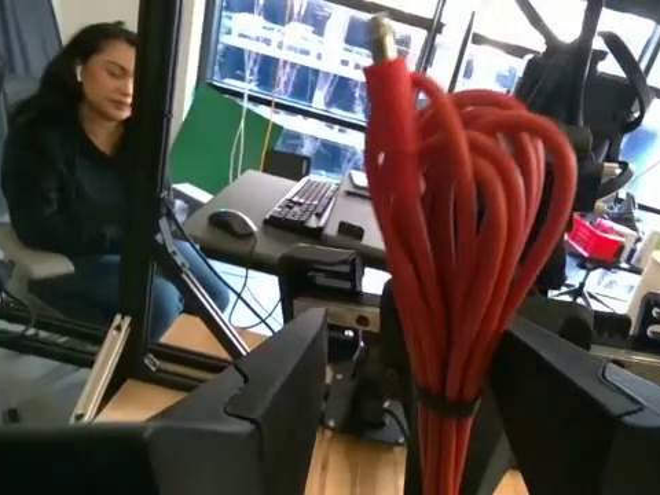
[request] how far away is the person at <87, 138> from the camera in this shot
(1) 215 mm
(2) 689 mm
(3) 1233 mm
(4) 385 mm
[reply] (3)
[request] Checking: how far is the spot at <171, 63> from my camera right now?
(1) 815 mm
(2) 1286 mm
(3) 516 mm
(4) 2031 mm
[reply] (3)
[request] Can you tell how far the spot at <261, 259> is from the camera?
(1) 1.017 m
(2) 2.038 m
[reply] (1)
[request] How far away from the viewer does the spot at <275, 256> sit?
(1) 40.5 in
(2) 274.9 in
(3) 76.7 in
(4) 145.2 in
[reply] (1)
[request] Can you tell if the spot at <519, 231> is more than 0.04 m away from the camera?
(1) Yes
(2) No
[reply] (1)
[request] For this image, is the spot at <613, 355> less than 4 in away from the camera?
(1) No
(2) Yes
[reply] (1)
